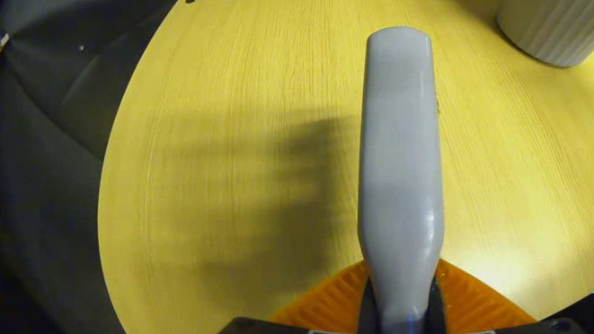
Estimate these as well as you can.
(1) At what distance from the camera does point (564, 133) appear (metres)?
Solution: 0.226 m.
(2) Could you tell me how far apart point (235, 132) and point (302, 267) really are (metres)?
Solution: 0.164 m.
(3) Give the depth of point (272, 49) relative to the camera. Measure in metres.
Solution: 0.344 m.
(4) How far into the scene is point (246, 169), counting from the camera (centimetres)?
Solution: 28.2 cm.
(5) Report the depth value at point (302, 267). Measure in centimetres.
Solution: 23.6 cm.
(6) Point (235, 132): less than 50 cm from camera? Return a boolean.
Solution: True
